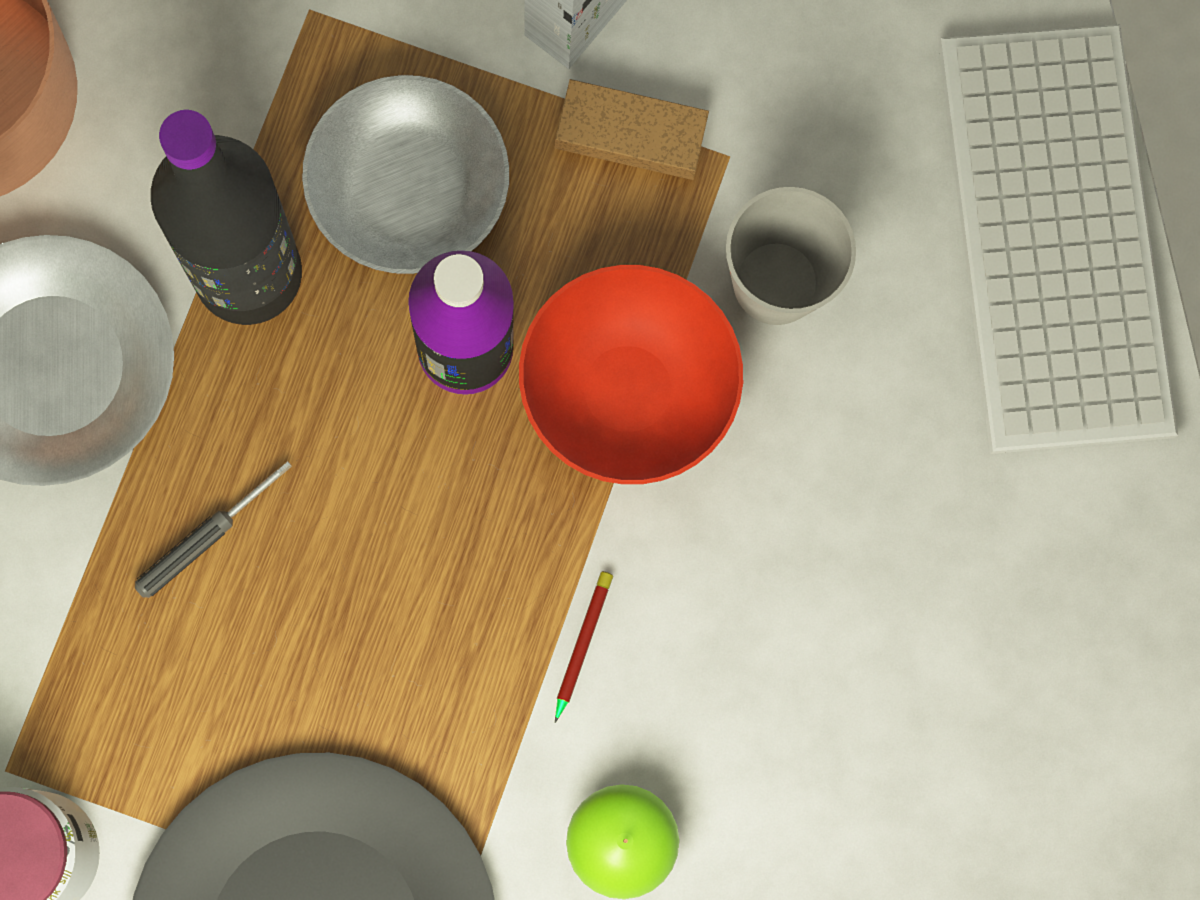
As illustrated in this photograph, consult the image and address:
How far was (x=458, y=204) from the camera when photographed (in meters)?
1.591

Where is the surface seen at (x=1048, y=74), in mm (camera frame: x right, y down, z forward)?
(318, -267, 1611)

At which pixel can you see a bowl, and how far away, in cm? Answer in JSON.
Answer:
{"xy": [631, 374], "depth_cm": 157.3}

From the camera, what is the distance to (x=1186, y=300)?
2.390m

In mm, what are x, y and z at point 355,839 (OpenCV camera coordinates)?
(-163, 259, 1510)

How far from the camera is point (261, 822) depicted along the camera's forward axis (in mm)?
1505

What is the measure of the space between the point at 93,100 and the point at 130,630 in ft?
1.235

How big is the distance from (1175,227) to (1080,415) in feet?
2.977

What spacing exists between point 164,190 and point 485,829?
18.68 inches

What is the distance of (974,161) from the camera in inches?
62.89

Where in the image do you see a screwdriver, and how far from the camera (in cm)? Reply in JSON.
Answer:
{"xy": [197, 542], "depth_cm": 153.0}

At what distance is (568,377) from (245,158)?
30.0 centimetres

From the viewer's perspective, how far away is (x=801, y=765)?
1534 millimetres

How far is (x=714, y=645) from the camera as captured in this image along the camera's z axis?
1.546m

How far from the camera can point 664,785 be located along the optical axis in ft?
5.013

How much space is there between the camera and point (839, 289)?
150.5 centimetres
